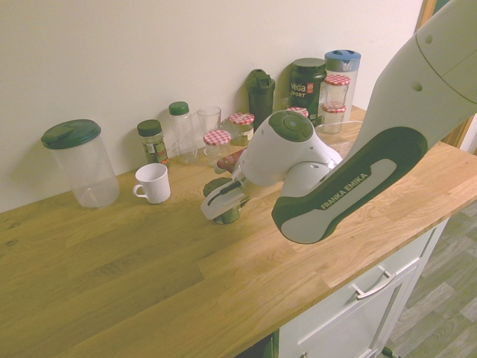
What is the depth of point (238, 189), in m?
0.57
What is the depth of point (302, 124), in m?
0.46
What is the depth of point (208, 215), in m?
0.59
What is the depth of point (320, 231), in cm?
42.5
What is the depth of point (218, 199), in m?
0.55
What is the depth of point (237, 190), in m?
0.57
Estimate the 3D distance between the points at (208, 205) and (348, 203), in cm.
28.0
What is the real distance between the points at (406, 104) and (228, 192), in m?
0.33
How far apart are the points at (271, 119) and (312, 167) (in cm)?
10.1
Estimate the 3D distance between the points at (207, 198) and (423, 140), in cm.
37.2
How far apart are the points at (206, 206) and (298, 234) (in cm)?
21.2
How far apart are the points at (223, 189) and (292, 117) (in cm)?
18.0
